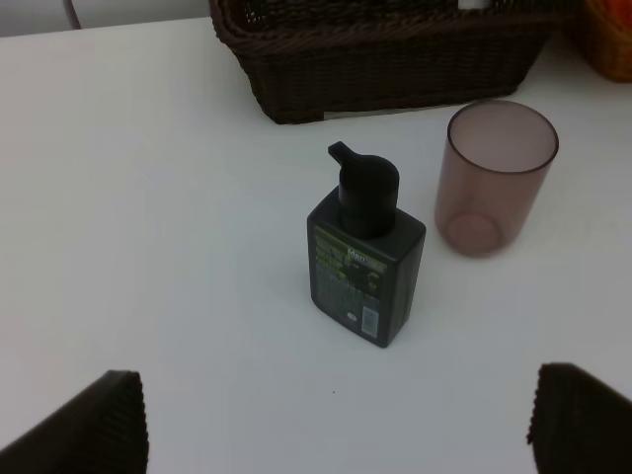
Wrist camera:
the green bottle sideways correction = Right: 2.2 cm
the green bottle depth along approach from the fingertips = 19.6 cm
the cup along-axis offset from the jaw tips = 24.5 cm
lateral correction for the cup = Right
